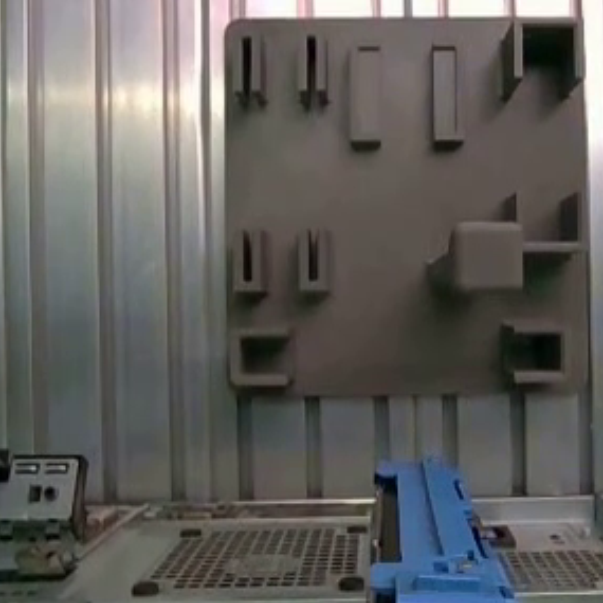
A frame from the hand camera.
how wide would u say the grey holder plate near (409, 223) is 20.0 centimeters
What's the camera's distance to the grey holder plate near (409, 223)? 47.9 centimeters
